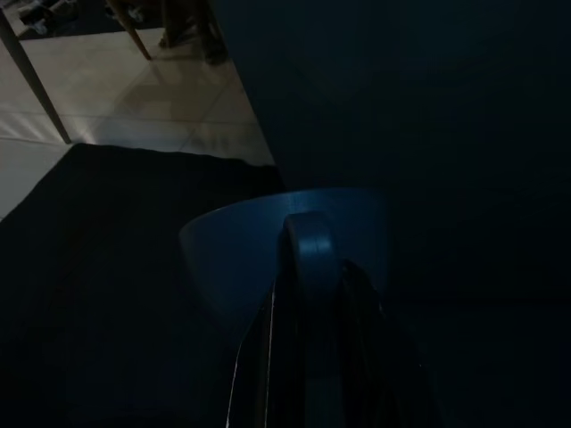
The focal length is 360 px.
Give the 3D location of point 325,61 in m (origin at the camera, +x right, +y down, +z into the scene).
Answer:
(0.043, -0.163, 0.396)

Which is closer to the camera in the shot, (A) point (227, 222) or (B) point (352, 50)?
(A) point (227, 222)

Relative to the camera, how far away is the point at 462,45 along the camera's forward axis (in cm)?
34.6

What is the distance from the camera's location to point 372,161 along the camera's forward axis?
501 millimetres

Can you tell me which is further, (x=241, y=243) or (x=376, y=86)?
(x=376, y=86)

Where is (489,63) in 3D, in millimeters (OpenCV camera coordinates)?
(200, -142, 353)

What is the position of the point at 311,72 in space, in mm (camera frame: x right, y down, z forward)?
(29, -155, 411)

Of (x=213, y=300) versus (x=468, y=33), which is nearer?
(x=213, y=300)

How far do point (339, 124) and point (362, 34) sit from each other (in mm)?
120

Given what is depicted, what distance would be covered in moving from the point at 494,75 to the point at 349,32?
152mm

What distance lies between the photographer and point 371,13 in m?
0.347

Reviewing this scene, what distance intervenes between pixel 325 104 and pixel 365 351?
40.2cm

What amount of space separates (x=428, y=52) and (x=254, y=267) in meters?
0.343

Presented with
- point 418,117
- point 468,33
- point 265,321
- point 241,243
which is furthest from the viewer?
point 418,117

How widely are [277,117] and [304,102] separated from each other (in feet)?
0.129

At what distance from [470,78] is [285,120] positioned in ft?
0.699

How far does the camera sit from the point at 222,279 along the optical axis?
11.7cm

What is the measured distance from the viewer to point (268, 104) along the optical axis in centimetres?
44.2

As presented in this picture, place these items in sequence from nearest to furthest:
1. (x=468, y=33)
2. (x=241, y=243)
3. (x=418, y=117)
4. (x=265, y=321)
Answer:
1. (x=265, y=321)
2. (x=241, y=243)
3. (x=468, y=33)
4. (x=418, y=117)

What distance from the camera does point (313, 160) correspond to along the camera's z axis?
51.3 cm

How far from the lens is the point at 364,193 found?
5.08 inches

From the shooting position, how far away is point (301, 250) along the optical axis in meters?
0.090

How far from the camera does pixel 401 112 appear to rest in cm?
43.1
